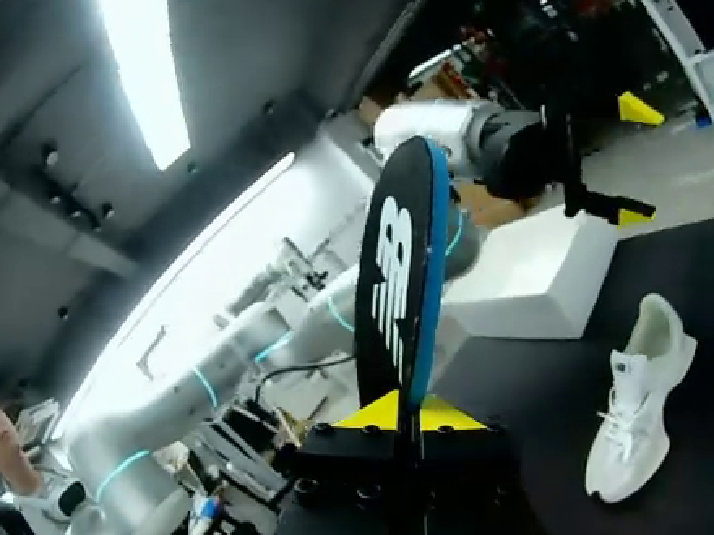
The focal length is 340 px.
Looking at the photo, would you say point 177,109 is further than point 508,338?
Yes

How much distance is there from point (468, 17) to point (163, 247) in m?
5.361

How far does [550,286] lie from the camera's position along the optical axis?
54.2 cm

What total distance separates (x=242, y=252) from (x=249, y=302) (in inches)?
133.95

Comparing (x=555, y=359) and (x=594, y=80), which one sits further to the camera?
(x=594, y=80)

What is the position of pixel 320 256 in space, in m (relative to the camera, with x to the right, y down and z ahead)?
(-0.479, -0.138, 4.482)

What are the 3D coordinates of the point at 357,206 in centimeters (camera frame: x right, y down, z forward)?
(0.1, -88.3, 495.9)

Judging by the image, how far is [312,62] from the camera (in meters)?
4.433

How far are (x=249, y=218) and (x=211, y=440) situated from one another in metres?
3.584

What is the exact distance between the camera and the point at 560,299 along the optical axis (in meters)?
0.547

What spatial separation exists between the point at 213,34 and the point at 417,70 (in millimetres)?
3100

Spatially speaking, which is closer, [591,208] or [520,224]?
[591,208]

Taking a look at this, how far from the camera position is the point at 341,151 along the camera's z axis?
5.233m

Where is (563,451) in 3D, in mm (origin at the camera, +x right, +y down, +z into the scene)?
(309, 291, 406)

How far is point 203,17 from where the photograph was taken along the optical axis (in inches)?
84.84

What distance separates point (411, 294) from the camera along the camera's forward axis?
11.2cm

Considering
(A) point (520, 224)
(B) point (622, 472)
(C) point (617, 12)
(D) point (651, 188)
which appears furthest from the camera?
(C) point (617, 12)

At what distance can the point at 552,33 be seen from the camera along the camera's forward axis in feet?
10.114

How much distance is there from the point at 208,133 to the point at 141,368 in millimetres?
3380

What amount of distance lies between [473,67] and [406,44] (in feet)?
5.908

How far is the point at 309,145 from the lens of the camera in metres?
5.133

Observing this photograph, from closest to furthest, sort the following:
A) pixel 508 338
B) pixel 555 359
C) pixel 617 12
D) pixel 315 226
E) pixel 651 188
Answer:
pixel 555 359
pixel 508 338
pixel 651 188
pixel 617 12
pixel 315 226

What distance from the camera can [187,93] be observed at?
2.991m
